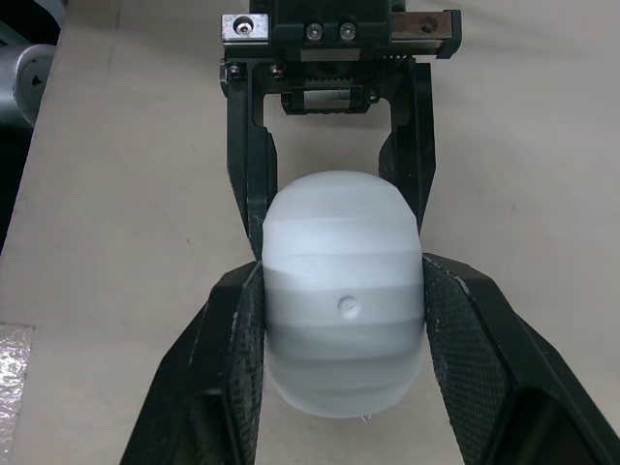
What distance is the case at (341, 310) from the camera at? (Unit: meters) Around 0.086 m
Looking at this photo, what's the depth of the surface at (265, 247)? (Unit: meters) Around 0.101 m
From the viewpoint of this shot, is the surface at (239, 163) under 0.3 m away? Yes
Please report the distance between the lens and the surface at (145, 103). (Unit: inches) Around 8.0 in
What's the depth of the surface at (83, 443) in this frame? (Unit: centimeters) Around 17.4 cm
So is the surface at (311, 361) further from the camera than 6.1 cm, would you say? Yes
